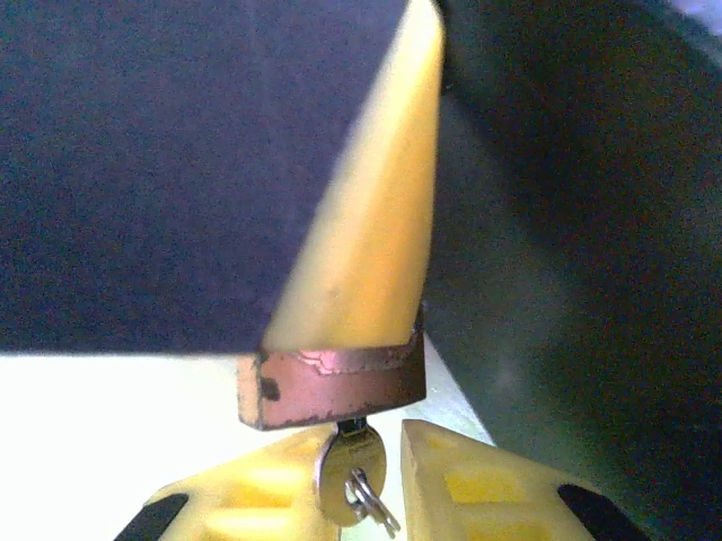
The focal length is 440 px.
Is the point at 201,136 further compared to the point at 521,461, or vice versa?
the point at 521,461

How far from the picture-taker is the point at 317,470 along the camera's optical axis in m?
0.064

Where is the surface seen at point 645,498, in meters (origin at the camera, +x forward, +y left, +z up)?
(0.109, -0.071, -0.057)

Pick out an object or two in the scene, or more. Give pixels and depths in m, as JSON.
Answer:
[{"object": "key", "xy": [348, 467], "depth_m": 0.066}]

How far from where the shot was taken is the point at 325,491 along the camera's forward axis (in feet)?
0.209

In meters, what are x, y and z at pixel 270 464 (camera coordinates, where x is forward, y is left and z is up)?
(0.072, 0.016, -0.032)

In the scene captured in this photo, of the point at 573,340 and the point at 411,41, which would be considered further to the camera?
the point at 573,340

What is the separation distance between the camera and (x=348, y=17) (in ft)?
0.102

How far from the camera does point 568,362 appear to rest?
4.76 inches

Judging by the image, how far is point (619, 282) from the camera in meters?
0.106

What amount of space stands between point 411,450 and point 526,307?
0.068m

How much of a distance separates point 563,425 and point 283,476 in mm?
83

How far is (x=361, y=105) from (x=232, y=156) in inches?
0.40

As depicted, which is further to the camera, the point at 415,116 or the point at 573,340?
the point at 573,340

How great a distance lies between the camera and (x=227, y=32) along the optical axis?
0.026 m

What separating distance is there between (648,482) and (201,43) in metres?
0.134

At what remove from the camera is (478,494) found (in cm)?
7.3

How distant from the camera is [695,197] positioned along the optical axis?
0.274ft
